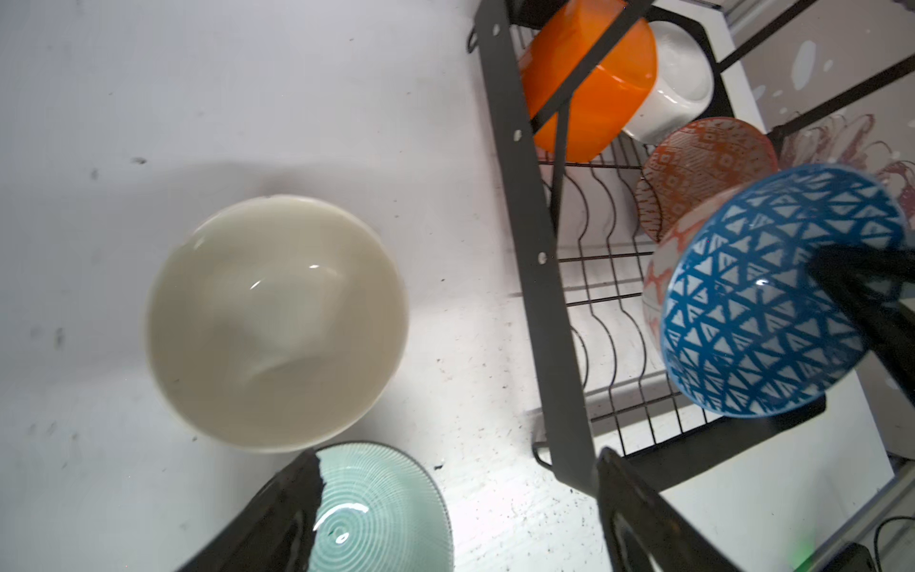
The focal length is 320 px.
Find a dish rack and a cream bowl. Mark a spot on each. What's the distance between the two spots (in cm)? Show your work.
Dish rack: pixel (611, 396), depth: about 28.8 cm
Cream bowl: pixel (278, 314), depth: about 20.5 cm
Gap across the image: about 26.4 cm
Depth gap = 28.8 - 20.5 = 8.3 cm
Distance = sqrt(gap across the image^2 + depth gap^2) = sqrt(26.4^2 + 8.3^2) = 27.7 cm
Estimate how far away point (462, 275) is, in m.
0.274
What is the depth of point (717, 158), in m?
0.321
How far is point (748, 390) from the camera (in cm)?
17.9
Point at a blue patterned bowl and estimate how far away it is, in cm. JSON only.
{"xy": [760, 342], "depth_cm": 18.8}
